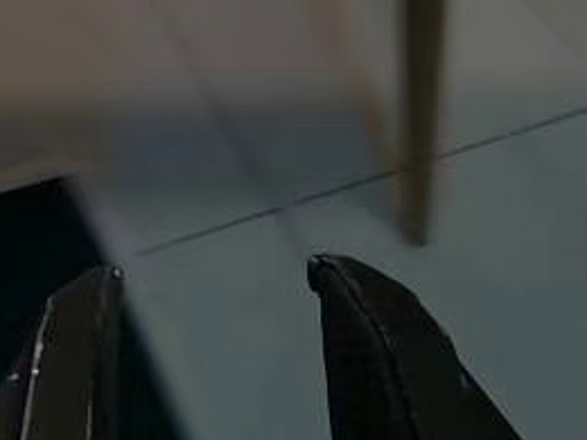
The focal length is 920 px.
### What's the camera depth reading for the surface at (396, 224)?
39.3 inches.

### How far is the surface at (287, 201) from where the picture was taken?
39.4 inches.

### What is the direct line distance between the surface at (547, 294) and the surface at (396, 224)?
6.3 inches.

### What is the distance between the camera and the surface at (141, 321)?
35.3 inches.

